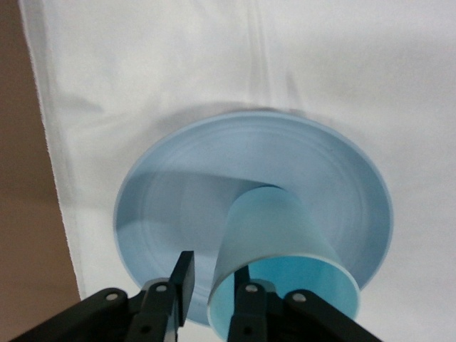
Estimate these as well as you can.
1. Determine the vertical component, in the gripper camera image, of the cup seen at 274,249's offset from the gripper's pointing line. Tell me briefly.
About 0.031 meters up.
2. Quick one: lateral offset from the jaws to the cup seen at 274,249? Tell me briefly.
I'd say 0.031 meters to the right.
3. Distance of the cup seen at 274,249 from the lens? Tell me briefly.
Looks like 0.125 meters.
